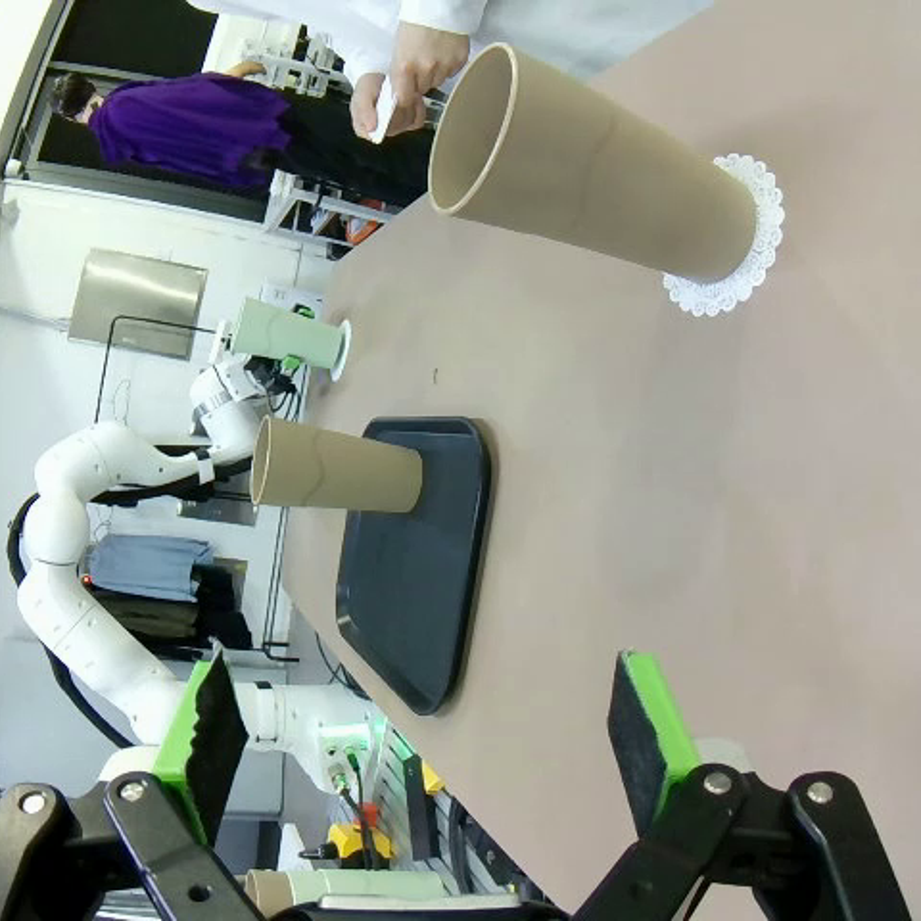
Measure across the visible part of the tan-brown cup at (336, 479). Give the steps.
Physical span ~ 7.1 cm
Endpoints: (333, 508), (341, 434)
Span in the image = sqrt((341 - 333)**2 + (508 - 434)**2) = 74 px
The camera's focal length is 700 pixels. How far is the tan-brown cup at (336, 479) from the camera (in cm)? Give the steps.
Distance = focal length * physical span / span in the image = 700 * 7.1 / 74 = 67.2 cm
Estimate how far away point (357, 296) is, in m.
1.022
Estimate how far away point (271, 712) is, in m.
1.039
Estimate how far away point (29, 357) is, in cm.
388.8
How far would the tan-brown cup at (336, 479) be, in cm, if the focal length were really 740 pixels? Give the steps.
Distance = focal length * physical span / span in the image = 740 * 7.1 / 74 = 71.0 cm
